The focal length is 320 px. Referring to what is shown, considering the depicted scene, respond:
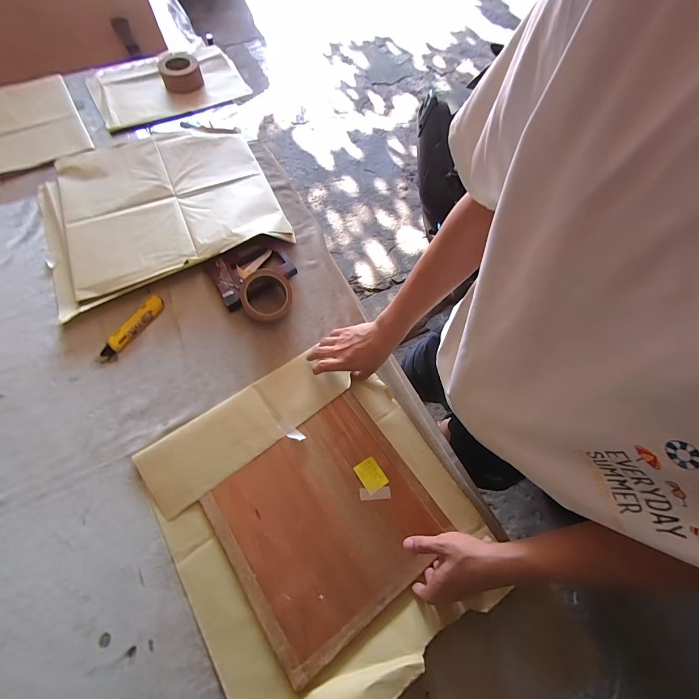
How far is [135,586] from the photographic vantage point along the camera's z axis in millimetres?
464

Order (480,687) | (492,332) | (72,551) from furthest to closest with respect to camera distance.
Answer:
1. (72,551)
2. (480,687)
3. (492,332)

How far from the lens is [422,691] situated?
1.418 ft

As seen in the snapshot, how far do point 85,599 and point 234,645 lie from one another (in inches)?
8.73

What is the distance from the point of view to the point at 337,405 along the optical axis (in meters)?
0.588

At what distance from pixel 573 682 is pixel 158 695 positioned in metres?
0.554

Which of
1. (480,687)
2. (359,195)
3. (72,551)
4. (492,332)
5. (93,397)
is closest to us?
(492,332)

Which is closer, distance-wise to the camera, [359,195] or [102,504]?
[102,504]

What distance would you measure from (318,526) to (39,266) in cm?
77.5

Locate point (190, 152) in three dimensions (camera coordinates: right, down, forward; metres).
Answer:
(-0.397, -0.492, 0.811)

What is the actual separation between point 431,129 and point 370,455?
136.0 cm

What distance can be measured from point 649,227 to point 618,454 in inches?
6.60

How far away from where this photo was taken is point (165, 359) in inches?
23.98

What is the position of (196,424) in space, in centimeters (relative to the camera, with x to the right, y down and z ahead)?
(-26.2, 12.8, 55.5)

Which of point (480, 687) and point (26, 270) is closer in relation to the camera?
point (480, 687)

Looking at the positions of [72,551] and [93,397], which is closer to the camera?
[72,551]

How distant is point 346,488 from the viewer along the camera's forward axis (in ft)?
1.735

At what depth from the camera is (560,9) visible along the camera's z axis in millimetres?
190

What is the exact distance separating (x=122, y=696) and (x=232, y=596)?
16.1 centimetres

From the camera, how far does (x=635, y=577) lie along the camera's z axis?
32.0cm

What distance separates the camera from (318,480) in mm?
529

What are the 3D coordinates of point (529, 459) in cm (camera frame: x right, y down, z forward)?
(18.9, 11.5, 34.0)

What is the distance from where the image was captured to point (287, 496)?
1.688ft
